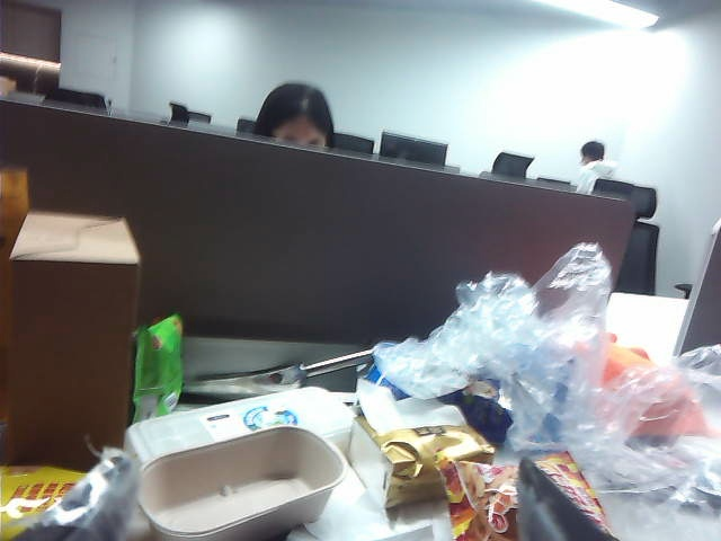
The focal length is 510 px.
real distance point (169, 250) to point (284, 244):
15.6 centimeters
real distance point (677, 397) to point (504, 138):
448.3 centimeters
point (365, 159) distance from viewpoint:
74.4 centimeters
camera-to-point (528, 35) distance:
452.3 centimeters
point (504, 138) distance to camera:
476.5 centimeters
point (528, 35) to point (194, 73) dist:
295.2 centimeters
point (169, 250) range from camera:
69.6 centimeters
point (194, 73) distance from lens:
449.0 centimeters
